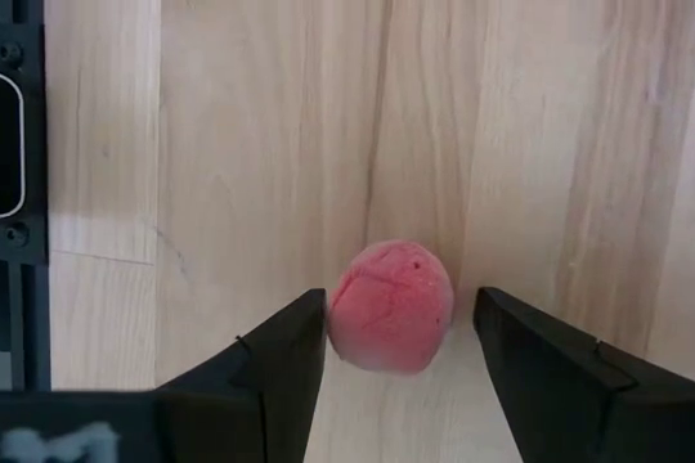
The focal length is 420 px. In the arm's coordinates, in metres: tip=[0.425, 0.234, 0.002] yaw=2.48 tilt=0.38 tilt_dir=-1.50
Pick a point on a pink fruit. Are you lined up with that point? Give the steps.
Pink fruit: pixel (391, 306)
Spot straight below the gripper: (401, 303)
Gap right in the picture ≈ 0.001 m
Gap up in the picture ≈ 0.003 m
Picture right, in the arm's axes = (cos(yaw), sin(yaw)) = (cos(2.48), sin(2.48)) = (-0.789, 0.614)
Picture up, in the arm's axes = (-sin(yaw), cos(yaw)) = (-0.614, -0.789)
Move = gap right × picture right + gap up × picture up = 0.001 × (-0.789, 0.614) + 0.003 × (-0.614, -0.789) = (-0.003, -0.002) m
Goal = tip + move = (0.425, 0.234) + (-0.003, -0.002) = (0.422, 0.232) m
Length of the move = √((-0.003)² + (-0.002)²) = 0.004 m
Lined up (within 0.02 m)? 0.004 < 0.02, so yes
